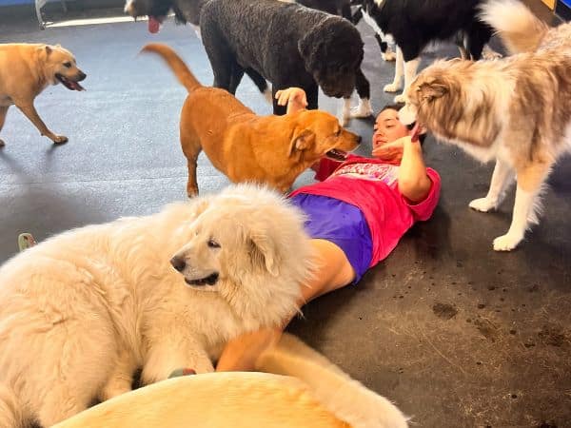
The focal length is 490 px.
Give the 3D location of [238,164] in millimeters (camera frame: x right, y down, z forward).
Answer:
(-208, -221, 2160)

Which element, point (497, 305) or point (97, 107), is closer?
point (497, 305)

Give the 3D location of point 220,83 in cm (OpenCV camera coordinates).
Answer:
(-43, -85, 319)

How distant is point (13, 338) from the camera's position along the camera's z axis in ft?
4.49

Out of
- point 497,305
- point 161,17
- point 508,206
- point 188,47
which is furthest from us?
point 188,47

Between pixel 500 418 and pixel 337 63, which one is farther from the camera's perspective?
pixel 337 63

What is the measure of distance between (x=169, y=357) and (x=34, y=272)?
1.58 feet

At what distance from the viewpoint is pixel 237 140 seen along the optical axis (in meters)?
2.15

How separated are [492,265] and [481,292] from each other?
174 mm

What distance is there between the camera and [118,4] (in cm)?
636

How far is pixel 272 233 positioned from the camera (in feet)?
4.95

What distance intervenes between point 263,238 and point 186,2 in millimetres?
2800

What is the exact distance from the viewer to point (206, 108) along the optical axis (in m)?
2.35

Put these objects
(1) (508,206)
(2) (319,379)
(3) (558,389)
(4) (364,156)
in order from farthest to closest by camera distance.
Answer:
(4) (364,156)
(1) (508,206)
(3) (558,389)
(2) (319,379)

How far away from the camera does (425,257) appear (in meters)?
2.08

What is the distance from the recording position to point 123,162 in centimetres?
316

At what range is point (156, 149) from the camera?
3.25 meters

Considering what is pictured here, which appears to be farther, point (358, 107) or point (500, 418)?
point (358, 107)

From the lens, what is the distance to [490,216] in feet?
7.50

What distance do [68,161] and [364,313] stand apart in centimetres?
235

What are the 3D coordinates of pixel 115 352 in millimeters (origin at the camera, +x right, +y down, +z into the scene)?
(-534, 435, 1536)

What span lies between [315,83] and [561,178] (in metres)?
1.38

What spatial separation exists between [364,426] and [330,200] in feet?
4.36
